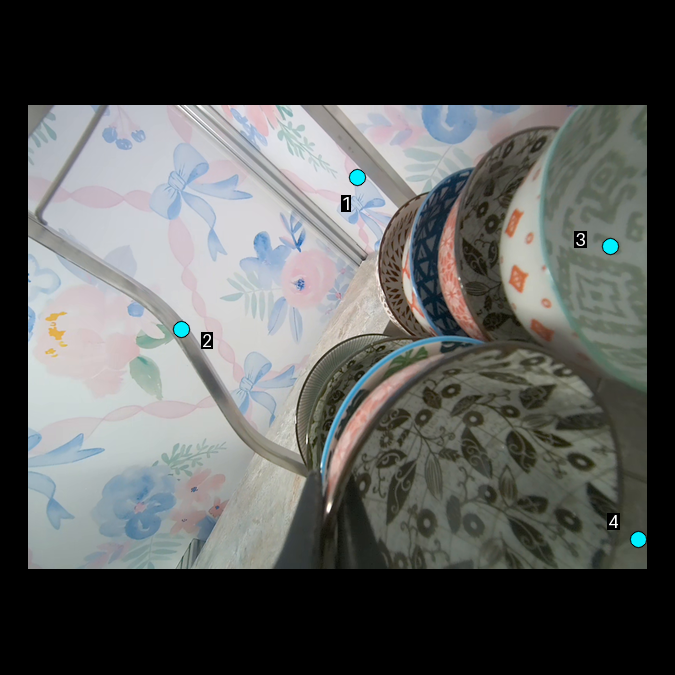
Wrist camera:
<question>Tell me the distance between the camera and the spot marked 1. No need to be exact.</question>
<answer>approximately 45 centimeters</answer>
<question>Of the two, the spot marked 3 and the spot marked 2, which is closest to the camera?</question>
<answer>the spot marked 3</answer>
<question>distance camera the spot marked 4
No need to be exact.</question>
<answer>approximately 13 centimeters</answer>
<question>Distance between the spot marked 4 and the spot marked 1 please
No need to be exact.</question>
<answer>approximately 49 centimeters</answer>
